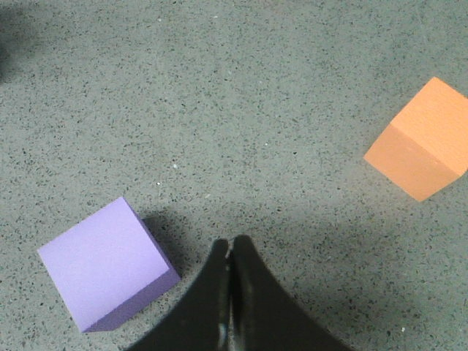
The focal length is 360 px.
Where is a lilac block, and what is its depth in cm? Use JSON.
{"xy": [107, 267], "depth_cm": 22.4}
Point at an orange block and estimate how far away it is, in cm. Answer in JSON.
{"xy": [420, 151], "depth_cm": 26.3}
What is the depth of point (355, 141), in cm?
32.8
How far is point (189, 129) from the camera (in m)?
0.331
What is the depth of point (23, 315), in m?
0.269
